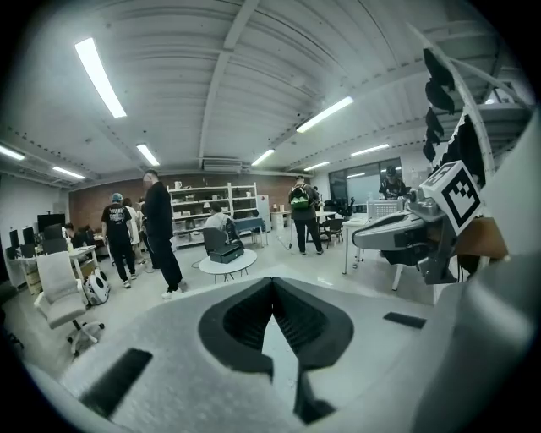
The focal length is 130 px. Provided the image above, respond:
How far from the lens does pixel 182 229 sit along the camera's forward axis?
3.437 m

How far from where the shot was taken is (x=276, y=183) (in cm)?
585.0

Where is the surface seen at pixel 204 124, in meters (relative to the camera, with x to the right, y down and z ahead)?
(-1.224, -1.682, 1.921)

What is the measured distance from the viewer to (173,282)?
4.430 feet

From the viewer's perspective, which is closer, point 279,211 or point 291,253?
point 291,253

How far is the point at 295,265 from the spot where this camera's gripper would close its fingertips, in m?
2.300

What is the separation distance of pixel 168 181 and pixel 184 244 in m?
2.251

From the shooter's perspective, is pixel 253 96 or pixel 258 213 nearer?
pixel 253 96

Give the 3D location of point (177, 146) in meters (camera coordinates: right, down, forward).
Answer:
(-2.444, -1.806, 2.682)

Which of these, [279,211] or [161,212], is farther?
[279,211]

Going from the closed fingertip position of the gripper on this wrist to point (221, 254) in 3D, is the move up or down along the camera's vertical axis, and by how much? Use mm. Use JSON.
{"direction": "down", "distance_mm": 261}

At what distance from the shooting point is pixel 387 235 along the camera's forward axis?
5.20 inches

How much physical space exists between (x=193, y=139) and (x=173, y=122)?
32.62 inches

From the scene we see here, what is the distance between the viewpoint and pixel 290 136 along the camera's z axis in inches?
111.21

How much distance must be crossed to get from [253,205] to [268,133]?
2815 millimetres

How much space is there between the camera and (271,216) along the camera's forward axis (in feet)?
18.349

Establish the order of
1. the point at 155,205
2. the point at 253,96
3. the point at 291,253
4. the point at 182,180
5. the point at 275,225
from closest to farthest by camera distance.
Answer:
the point at 155,205 → the point at 253,96 → the point at 291,253 → the point at 182,180 → the point at 275,225

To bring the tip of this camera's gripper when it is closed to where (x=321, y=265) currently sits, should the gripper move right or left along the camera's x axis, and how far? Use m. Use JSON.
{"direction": "right", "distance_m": 0.870}

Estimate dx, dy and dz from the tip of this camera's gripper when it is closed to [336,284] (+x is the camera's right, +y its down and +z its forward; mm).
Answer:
(869, 873, 1368)

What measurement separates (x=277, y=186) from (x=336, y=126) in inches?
144.69

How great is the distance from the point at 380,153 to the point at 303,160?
3255 millimetres

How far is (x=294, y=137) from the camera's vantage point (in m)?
3.140

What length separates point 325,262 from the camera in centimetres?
214.0

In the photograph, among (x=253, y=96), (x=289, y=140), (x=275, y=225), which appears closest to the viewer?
(x=253, y=96)

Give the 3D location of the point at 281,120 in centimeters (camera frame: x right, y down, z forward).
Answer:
(21.3, -203.3, 236.6)

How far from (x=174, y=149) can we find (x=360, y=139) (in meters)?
5.283

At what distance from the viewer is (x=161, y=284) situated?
159.0cm
